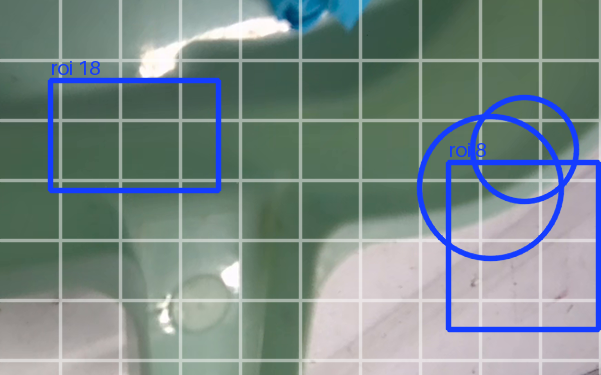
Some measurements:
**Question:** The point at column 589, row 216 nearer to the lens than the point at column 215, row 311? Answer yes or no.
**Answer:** No

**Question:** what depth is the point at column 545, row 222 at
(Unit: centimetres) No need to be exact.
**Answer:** Somewhere near 16 centimetres.

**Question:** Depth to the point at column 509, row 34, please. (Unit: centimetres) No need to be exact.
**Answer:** Estimated at 10 centimetres.

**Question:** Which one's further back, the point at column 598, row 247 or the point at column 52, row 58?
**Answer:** I'd go with the point at column 598, row 247.

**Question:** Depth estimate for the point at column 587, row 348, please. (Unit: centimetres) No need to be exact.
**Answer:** The point at column 587, row 348 sits about 23 centimetres away.

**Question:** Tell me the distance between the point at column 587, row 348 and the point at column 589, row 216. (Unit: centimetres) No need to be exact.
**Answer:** I'd say 8 centimetres.

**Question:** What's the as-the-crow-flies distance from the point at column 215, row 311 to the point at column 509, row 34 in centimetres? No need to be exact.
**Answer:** roughly 7 centimetres

